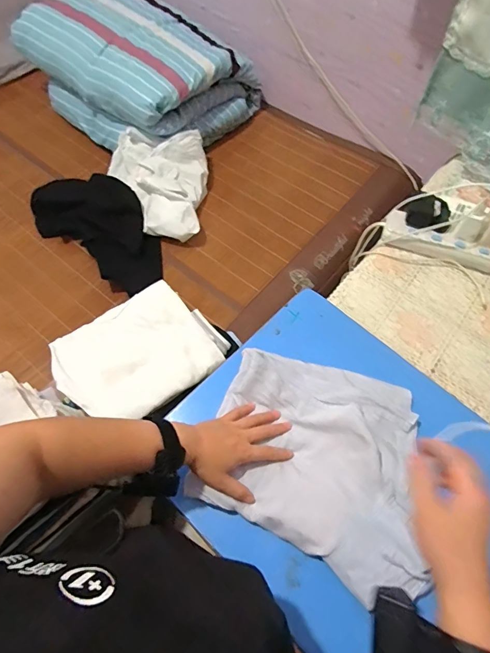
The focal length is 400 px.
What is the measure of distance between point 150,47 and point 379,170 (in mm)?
801

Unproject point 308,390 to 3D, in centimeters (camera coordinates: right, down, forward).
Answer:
(9.3, 9.5, 58.4)

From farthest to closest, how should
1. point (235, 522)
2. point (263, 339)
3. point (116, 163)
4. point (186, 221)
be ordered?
point (116, 163), point (186, 221), point (263, 339), point (235, 522)

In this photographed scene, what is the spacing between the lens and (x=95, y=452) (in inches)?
14.19

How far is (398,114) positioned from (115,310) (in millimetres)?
1072

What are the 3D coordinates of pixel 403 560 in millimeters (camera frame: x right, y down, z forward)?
(191, 281, 476)

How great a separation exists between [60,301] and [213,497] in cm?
77.5

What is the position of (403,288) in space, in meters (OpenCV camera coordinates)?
(0.287, -0.069, 0.720)

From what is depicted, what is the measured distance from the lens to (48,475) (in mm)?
323

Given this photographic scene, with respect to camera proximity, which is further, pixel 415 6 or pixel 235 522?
pixel 415 6

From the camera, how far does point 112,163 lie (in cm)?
125.6

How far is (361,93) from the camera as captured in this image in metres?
1.304

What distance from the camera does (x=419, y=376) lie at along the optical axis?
654 mm

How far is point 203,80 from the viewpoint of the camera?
1.140m

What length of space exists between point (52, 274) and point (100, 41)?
704 mm

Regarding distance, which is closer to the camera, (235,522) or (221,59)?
(235,522)

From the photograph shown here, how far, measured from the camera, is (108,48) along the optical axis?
1.128 meters

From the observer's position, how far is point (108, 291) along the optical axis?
3.592 ft

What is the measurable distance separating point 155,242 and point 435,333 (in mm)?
809

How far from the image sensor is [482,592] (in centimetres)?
29.9

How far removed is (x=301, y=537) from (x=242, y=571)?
0.509 feet

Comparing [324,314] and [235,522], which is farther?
[324,314]

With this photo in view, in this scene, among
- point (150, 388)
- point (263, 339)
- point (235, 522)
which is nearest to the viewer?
point (235, 522)
